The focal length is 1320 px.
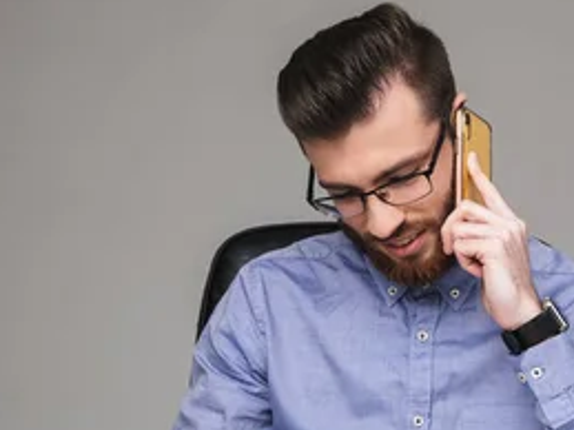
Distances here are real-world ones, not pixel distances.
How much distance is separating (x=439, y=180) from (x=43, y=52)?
149cm

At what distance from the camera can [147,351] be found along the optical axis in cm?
287

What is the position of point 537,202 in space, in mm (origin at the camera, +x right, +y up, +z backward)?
(536, 26, -2831)

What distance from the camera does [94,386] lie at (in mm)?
2866

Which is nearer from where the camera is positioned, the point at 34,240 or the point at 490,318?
the point at 490,318

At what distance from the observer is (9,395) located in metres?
2.88

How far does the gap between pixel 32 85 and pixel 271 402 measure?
4.55ft

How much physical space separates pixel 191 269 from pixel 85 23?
60cm

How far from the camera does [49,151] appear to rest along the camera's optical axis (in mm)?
2937

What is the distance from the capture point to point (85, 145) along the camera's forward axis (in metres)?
2.93

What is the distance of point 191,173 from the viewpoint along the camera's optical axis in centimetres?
290

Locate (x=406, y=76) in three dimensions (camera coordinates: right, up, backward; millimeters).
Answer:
(157, 181, -1745)

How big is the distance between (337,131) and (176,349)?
1.26 m

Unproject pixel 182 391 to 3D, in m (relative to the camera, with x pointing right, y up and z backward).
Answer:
(-0.23, -0.38, -2.84)

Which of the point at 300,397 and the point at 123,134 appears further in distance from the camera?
the point at 123,134

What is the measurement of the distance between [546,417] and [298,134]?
522 millimetres

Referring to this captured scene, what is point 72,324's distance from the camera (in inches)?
114

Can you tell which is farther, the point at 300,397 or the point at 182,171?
the point at 182,171

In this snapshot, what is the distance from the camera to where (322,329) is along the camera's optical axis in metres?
1.80

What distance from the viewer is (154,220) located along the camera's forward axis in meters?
2.90

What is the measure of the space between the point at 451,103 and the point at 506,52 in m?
1.15
